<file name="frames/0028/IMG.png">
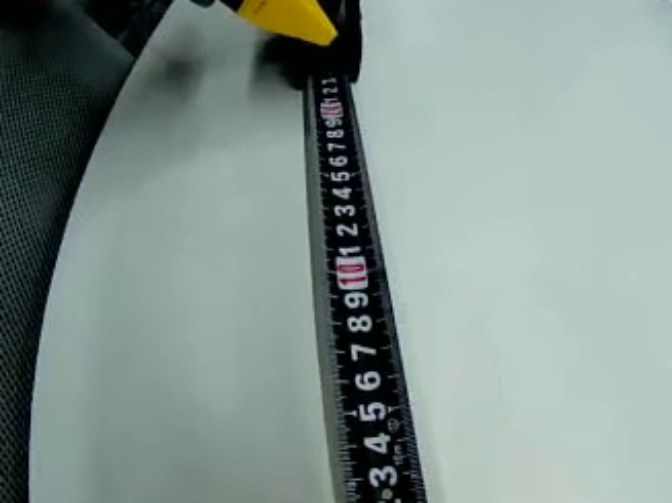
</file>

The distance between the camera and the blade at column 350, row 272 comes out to fifteen centimetres.
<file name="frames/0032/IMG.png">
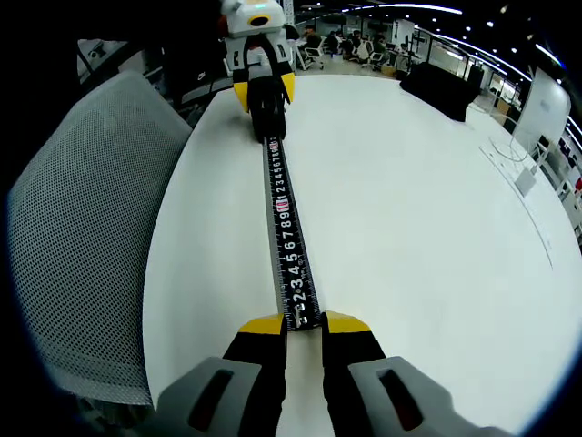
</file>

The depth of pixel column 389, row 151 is twenty-three centimetres.
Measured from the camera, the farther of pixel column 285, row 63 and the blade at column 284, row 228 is pixel column 285, row 63.
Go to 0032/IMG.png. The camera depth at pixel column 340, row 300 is thirteen centimetres.
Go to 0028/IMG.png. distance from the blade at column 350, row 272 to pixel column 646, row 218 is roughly fourteen centimetres
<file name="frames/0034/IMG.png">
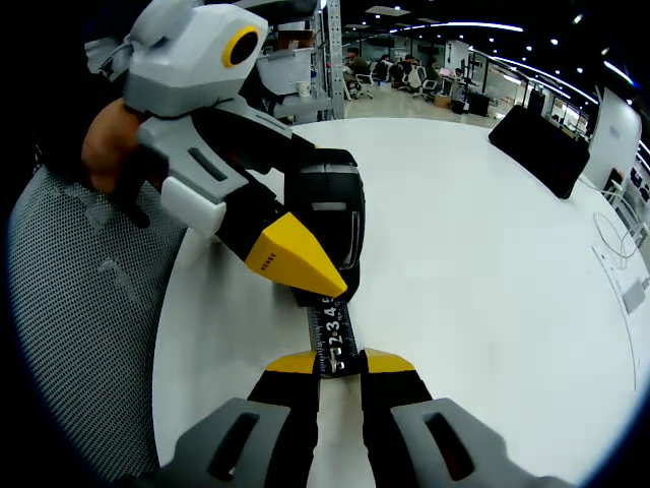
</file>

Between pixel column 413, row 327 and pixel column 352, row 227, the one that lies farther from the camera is pixel column 413, row 327.
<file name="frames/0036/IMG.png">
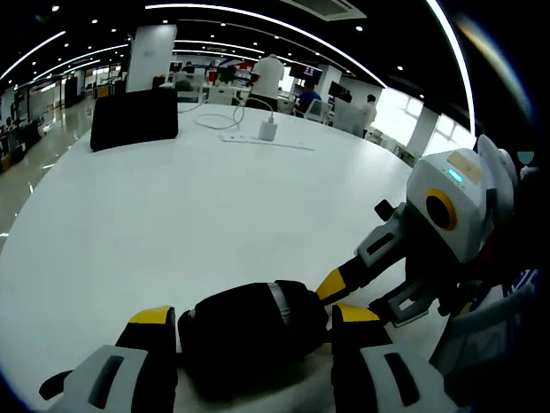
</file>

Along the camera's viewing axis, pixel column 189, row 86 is two hundred twenty-four centimetres out.
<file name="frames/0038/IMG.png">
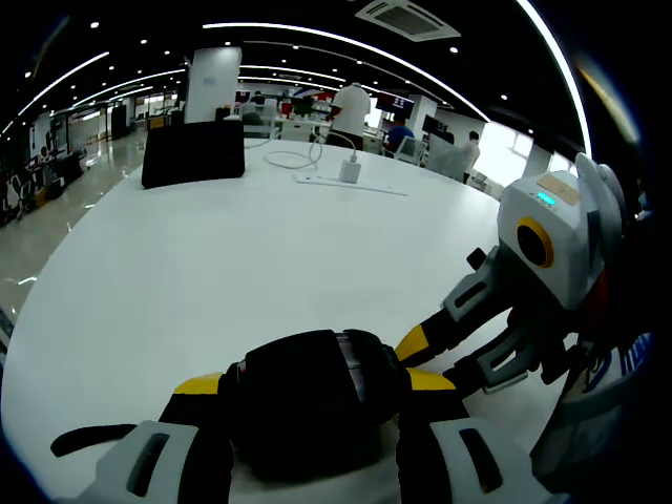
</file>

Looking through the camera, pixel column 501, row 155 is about three hundred eighty-eight centimetres away.
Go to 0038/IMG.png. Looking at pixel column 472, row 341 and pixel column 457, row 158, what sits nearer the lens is pixel column 472, row 341.
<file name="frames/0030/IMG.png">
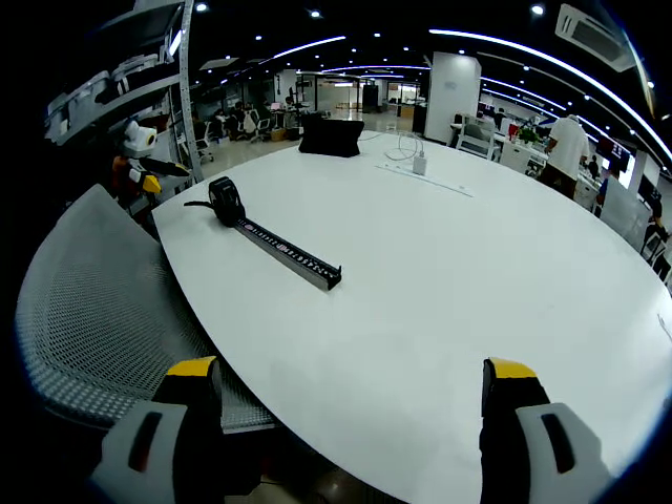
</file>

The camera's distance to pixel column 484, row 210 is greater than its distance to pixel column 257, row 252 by eleven centimetres.
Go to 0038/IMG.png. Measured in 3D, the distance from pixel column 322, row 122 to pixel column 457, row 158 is two hundred thirty-five centimetres.
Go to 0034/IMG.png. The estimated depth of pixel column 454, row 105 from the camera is three hundred four centimetres.
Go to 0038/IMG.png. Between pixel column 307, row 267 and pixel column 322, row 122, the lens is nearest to pixel column 307, row 267.
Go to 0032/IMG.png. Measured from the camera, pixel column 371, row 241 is sixteen centimetres away.
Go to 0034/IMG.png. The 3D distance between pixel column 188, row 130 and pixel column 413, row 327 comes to nineteen centimetres.
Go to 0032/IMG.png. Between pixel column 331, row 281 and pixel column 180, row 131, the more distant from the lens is pixel column 180, row 131.
